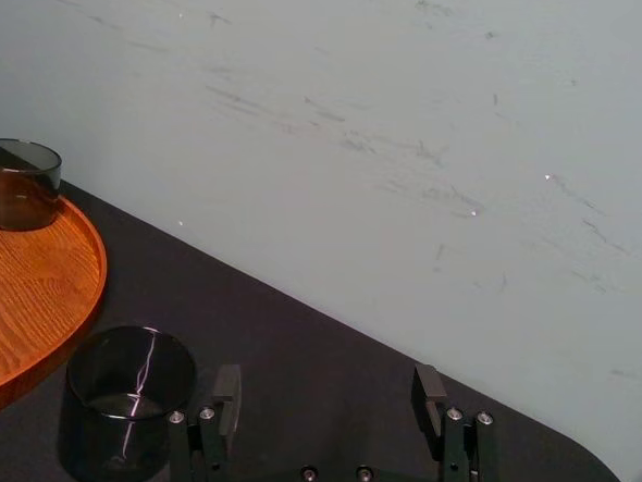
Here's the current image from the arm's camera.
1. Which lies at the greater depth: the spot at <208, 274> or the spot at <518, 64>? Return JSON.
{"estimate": "spot at <208, 274>"}
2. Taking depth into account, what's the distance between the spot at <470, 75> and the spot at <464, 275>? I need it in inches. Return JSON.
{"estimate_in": 6.6}
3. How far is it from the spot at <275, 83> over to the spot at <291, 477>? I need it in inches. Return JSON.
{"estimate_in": 13.1}
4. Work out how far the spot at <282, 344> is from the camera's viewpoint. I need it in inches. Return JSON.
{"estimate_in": 14.6}
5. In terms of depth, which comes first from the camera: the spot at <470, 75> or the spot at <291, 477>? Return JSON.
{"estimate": "spot at <291, 477>"}
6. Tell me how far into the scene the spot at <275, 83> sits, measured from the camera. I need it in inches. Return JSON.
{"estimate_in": 15.0}
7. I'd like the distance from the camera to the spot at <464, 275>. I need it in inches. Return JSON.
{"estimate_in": 15.1}
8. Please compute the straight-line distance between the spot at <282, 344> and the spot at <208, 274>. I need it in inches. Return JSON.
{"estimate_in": 4.3}
